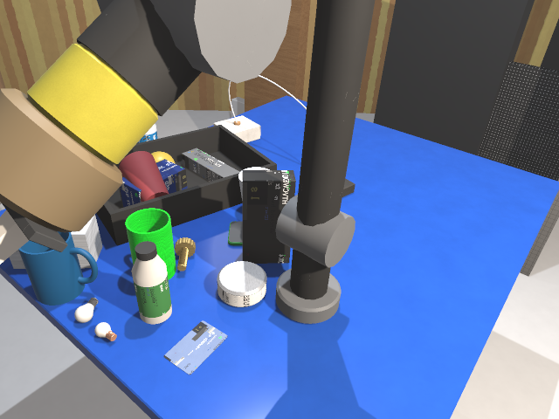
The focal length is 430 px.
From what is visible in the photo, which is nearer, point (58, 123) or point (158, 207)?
point (58, 123)

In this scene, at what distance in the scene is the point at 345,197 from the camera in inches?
40.50

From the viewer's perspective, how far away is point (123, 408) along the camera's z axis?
55.82 inches

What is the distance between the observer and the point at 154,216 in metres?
0.763

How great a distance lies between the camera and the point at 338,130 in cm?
53.8

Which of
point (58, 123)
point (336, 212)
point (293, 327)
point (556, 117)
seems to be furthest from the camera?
point (556, 117)

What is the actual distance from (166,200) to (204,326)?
287 mm

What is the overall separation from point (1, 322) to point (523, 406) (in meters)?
1.953

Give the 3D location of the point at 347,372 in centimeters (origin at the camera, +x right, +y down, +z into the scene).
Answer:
(9.9, 23.9, 63.3)

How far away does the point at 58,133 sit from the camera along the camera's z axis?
0.227m

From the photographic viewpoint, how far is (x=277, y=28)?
0.913 feet

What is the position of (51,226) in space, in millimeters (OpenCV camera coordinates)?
(-128, 10, 242)

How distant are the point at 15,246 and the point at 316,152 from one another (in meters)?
0.382

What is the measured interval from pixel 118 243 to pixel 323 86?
535 mm

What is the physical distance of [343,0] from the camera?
1.500 ft

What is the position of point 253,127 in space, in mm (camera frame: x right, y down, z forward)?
(-74, -236, 1237)

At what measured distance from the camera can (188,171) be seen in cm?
108.9

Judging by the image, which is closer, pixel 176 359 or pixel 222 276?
pixel 176 359

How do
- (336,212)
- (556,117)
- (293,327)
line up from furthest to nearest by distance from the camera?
(556,117), (293,327), (336,212)

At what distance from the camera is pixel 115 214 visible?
807 mm

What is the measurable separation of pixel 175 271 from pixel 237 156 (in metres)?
0.424

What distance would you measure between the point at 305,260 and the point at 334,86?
0.270 meters
